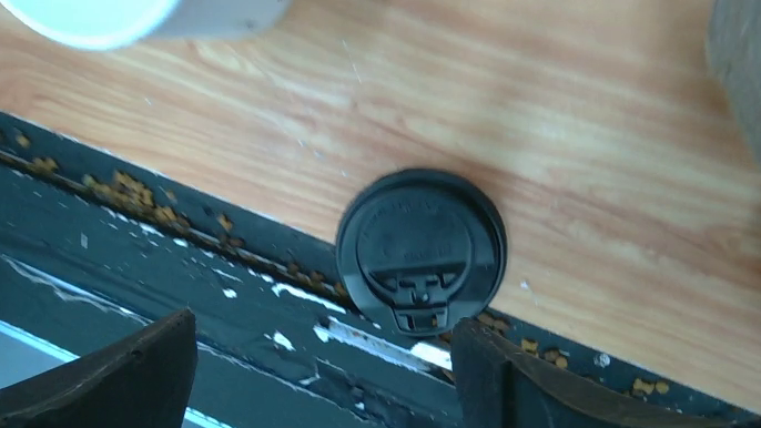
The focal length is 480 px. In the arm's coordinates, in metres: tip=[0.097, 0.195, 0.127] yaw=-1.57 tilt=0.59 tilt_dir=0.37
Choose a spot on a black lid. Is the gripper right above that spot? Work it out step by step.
Black lid: pixel (419, 235)
Spot straight below the gripper: (379, 234)
Gap right in the image ≈ 0.020 m
Gap up in the image ≈ 0.001 m
Image right, in the arm's axes = (cos(yaw), sin(yaw)) = (cos(-1.57), sin(-1.57)) = (0.001, -1.000)
Image up, in the arm's axes = (-sin(yaw), cos(yaw)) = (1.000, 0.001)
Move = gap right × image right + gap up × image up = 0.020 × (0.001, -1.000) + 0.001 × (1.000, 0.001) = (0.001, -0.020) m
Target = tip + move = (0.097, 0.195) + (0.001, -0.020) = (0.098, 0.175) m
Distance to move = √(0.001² + (-0.020)²) = 0.02002 m
Lined up (within 0.02 m)? 0.02002 ≥ 0.02, so no
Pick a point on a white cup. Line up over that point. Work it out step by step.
White cup: pixel (92, 24)
Spot straight below the gripper: (379, 234)
Gap right in the image ≈ -0.075 m
Gap up in the image ≈ 0.089 m
Image right, in the arm's axes = (cos(yaw), sin(yaw)) = (cos(-1.57), sin(-1.57)) = (0.001, -1.000)
Image up, in the arm's axes = (-sin(yaw), cos(yaw)) = (1.000, 0.001)
Move = gap right × image right + gap up × image up = -0.075 × (0.001, -1.000) + 0.089 × (1.000, 0.001) = (0.089, 0.075) m
Target = tip + move = (0.097, 0.195) + (0.089, 0.075) = (0.186, 0.270) m
Distance to move = √(0.089² + 0.075²) = 0.116 m
Lined up to begin with (within 0.02 m)? 0.116 ≥ 0.02, so no
